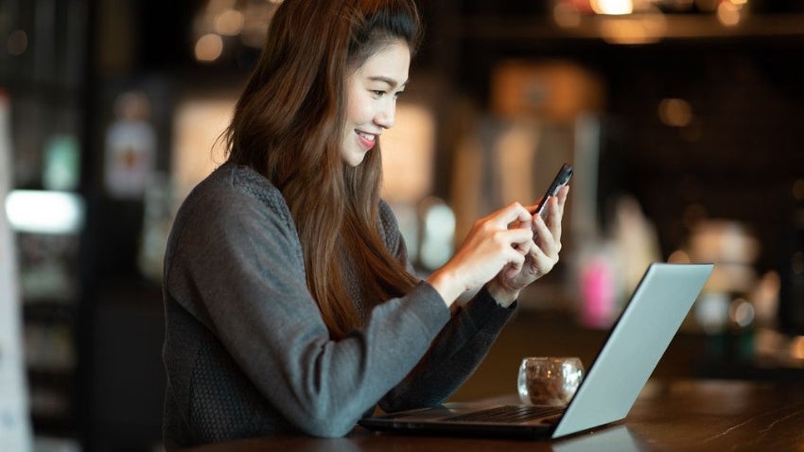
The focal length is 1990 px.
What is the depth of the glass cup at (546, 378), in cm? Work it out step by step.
Opposite edges: (516, 379), (583, 378)
Actual span ≈ 8.4 cm
Span in the image = sqrt((583 - 516)^2 + (379 - 378)^2) = 67 px
Depth = focal length * actual span / span in the image = 1990 * 8.4 / 67 = 249.5 cm
